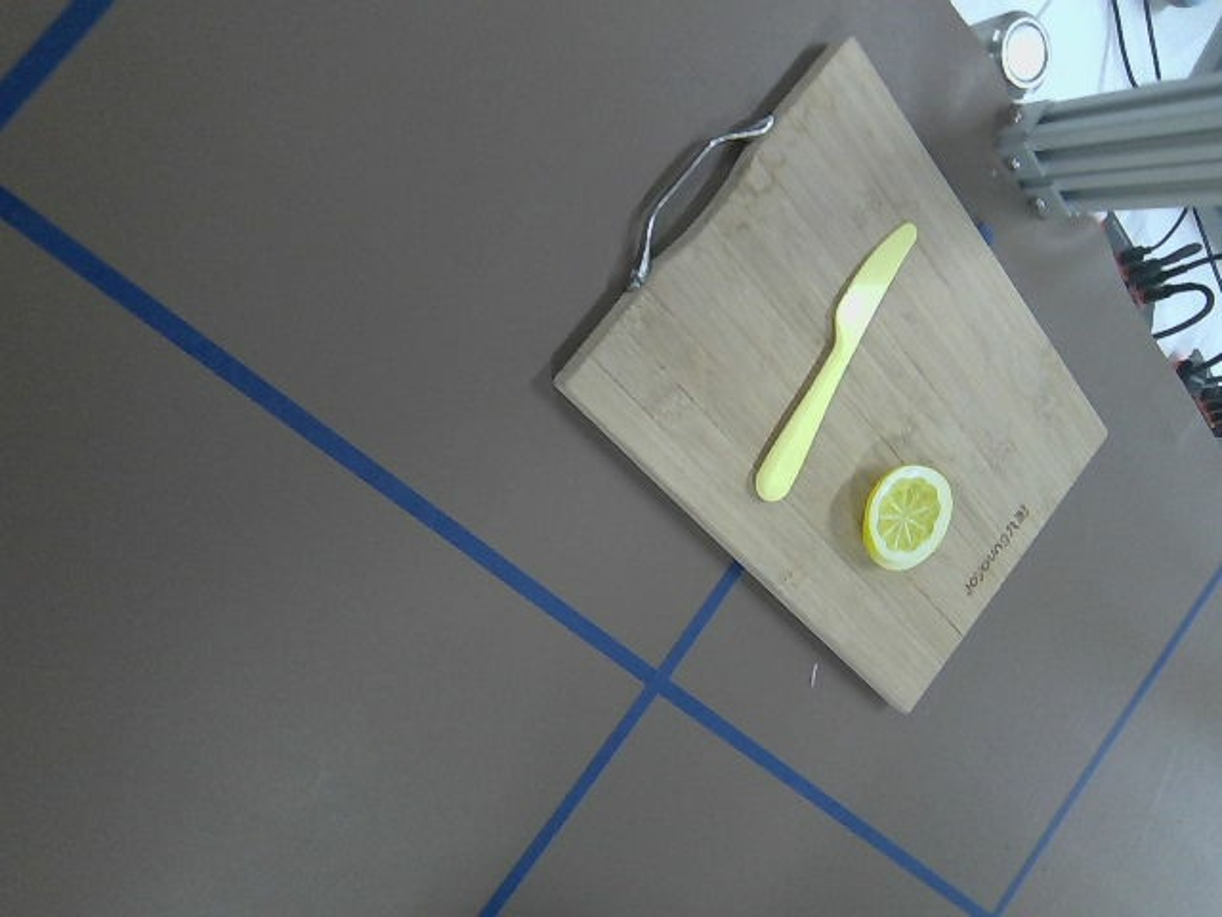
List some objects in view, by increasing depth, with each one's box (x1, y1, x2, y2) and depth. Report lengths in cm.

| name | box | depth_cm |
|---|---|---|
| wooden cutting board | [556, 40, 1106, 713] | 45.9 |
| yellow knife | [756, 222, 916, 502] | 49.2 |
| yellow lemon half | [863, 464, 953, 571] | 51.7 |

